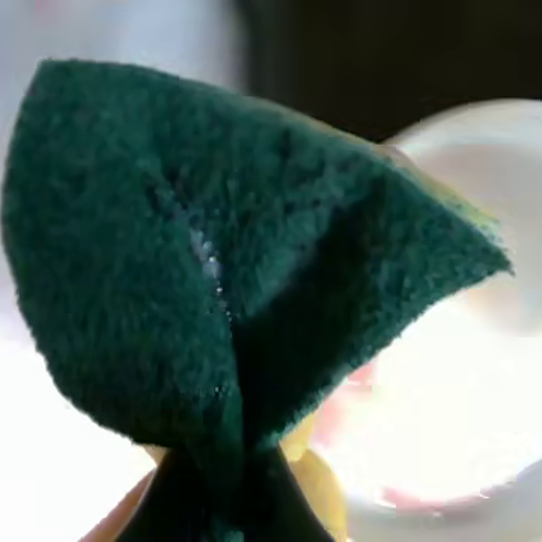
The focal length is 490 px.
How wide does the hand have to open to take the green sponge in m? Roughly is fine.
0.07 m
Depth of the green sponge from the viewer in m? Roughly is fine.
0.09 m
